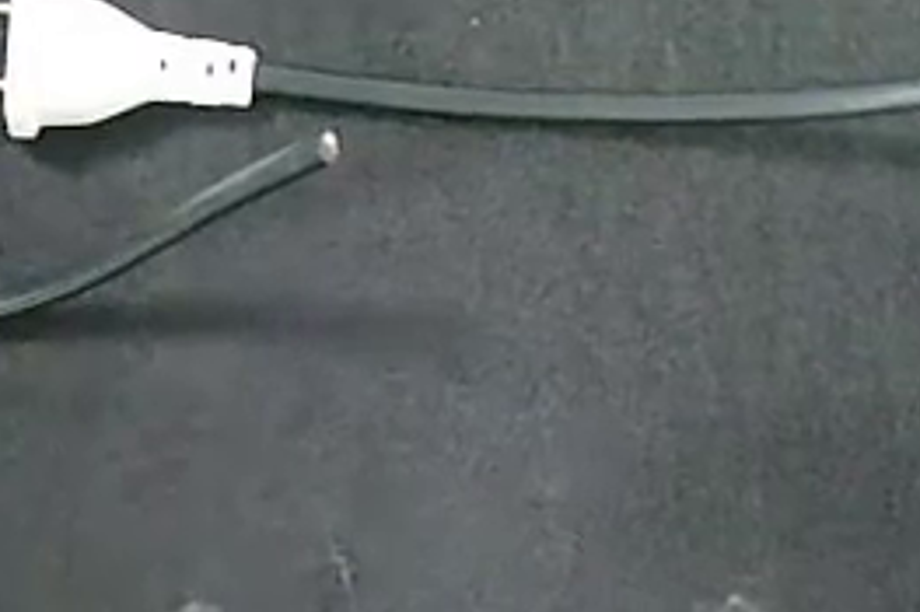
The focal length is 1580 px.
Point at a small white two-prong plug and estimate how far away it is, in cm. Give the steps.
Location: (85, 61)
Edges: (58, 126), (101, 1)
Apparent size = √((101 − 58)² + (126 − 1)²) = 132 px
Physical size ≈ 2.0 cm
Depth = focal length × physical size / apparent size = 1580 × 2.0 / 132 = 23.9 cm
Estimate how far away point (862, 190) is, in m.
0.25
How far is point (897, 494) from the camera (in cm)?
24.6
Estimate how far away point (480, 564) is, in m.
0.24
